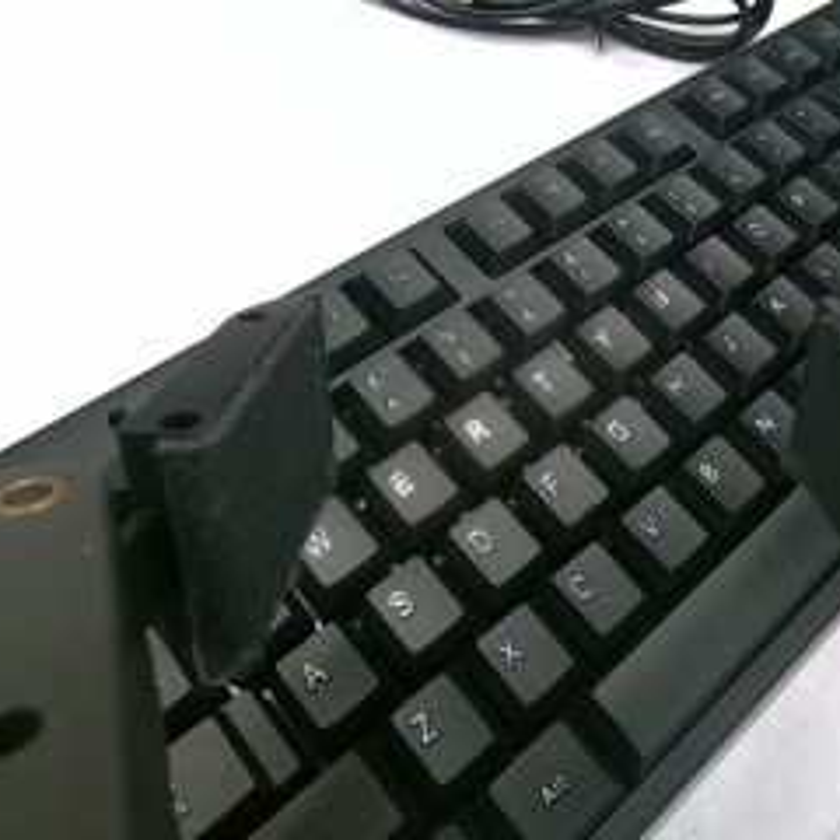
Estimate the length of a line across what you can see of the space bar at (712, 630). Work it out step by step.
Physical size ≈ 1.5 cm
Edges: (685, 603), (745, 662)
Size in pixels = √((745 - 685)² + (662 - 603)²) = 84 px
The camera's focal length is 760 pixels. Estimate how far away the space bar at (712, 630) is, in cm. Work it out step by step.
Distance = focal length × physical size / size in pixels = 760 × 1.5 / 84 = 13.6 cm
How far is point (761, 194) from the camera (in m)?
0.204
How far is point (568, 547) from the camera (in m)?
0.150
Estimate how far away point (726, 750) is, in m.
0.150
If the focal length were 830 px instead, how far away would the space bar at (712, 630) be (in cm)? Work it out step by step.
Distance = focal length × physical size / size in pixels = 830 × 1.5 / 84 = 14.8 cm
